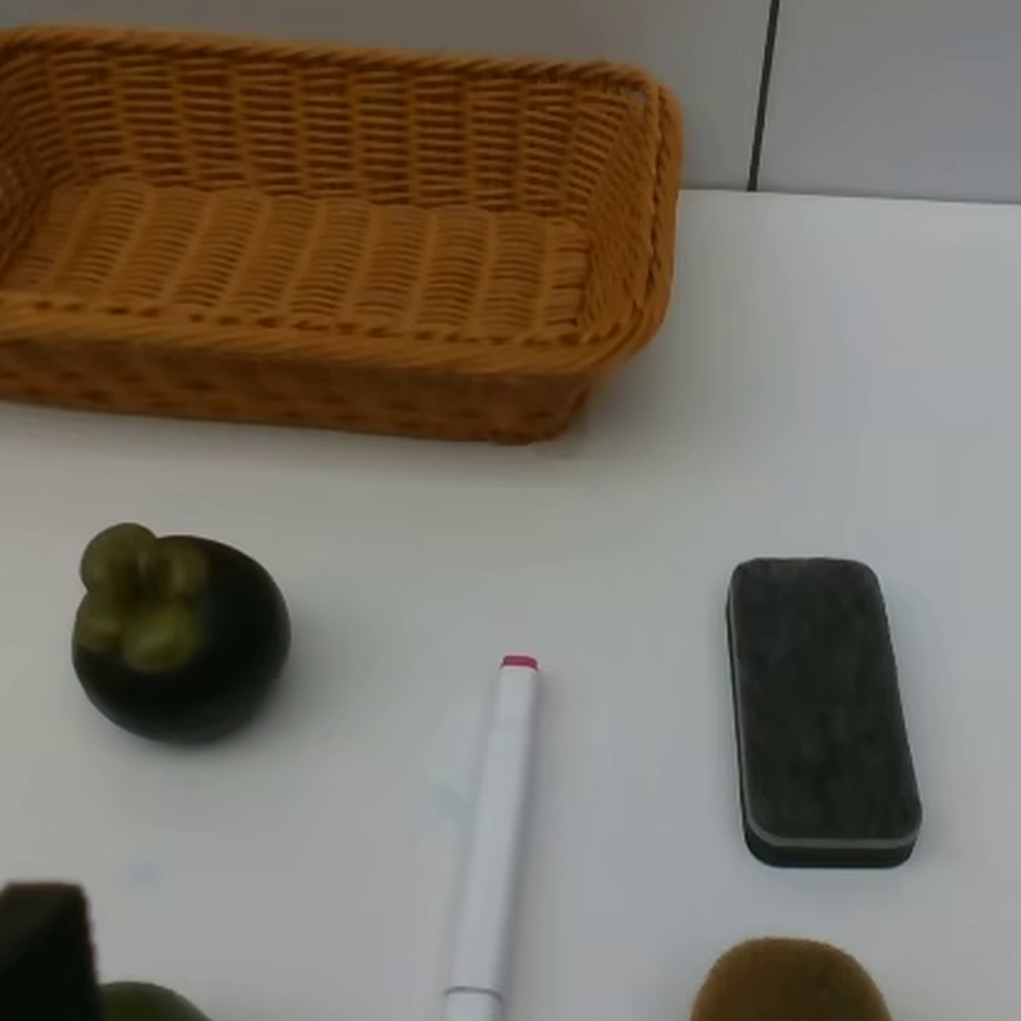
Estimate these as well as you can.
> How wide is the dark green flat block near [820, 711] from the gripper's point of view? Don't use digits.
five centimetres
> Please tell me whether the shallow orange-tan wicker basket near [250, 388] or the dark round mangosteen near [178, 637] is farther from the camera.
the shallow orange-tan wicker basket
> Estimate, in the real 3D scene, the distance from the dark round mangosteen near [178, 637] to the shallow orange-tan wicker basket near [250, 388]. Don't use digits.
fourteen centimetres
